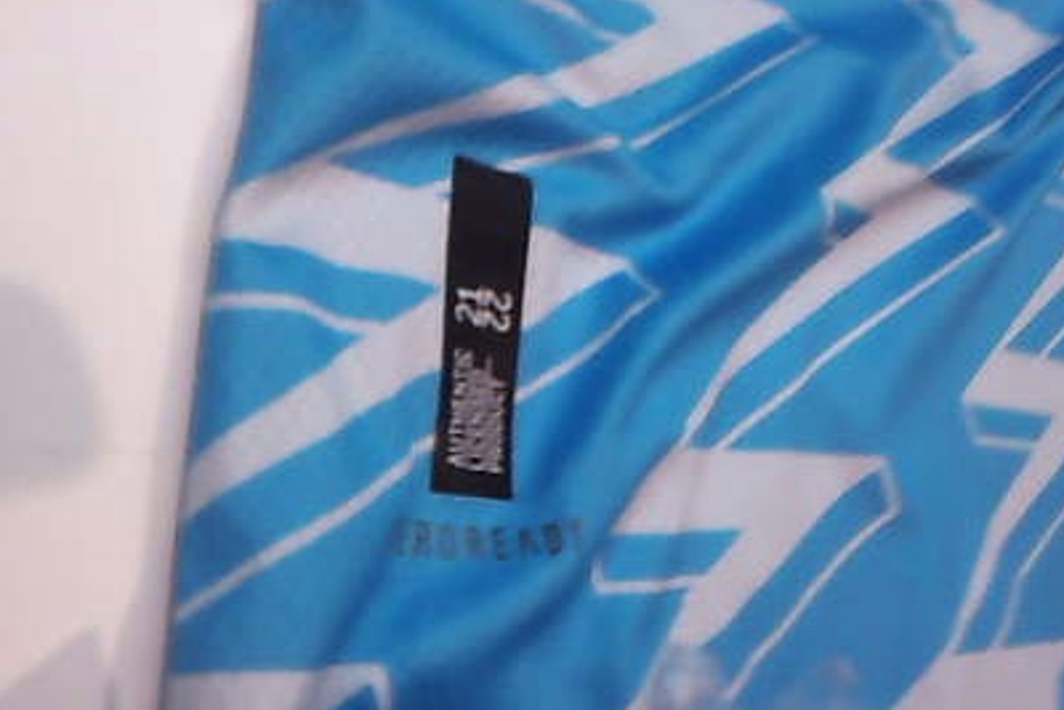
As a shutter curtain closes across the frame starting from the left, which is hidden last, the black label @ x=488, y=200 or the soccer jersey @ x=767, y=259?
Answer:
the soccer jersey
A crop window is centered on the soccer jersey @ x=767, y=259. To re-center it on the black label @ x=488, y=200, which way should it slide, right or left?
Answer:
left
